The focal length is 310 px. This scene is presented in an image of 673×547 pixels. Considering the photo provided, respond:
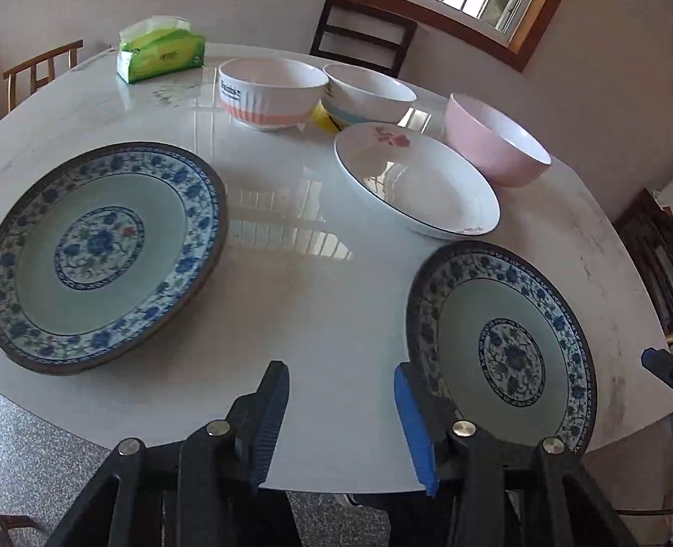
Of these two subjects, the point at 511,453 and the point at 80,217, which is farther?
the point at 80,217

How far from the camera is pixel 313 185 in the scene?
0.808 feet

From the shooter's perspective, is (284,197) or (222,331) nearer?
(222,331)

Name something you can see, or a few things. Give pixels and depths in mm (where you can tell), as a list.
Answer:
- dark chair (361, 36): 874 mm
- white marble table (321, 321): 173 mm
- white flowered plate (416, 180): 298 mm
- wooden chair (43, 66)
- green tissue pack (162, 51): 310 mm
- pink bowl (497, 145): 271 mm

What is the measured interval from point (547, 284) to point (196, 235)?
27.5 centimetres

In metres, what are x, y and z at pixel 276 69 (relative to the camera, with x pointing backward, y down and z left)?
(-0.294, -0.233, 0.068)

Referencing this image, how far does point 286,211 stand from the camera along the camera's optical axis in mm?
219

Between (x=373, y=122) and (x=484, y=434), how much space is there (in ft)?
0.99

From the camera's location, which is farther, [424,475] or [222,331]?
[222,331]

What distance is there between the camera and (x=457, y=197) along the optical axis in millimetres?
303

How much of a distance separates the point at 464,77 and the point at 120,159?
127.4 centimetres

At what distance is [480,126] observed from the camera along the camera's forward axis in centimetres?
27.0

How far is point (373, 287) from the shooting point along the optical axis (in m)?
0.20

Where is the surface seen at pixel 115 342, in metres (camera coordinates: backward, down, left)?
(-0.122, 0.033, 0.109)

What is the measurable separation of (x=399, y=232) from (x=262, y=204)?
4.20 inches

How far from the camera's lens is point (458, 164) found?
30.9cm

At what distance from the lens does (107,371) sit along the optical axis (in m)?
0.12

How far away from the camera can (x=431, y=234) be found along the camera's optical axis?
0.24 m
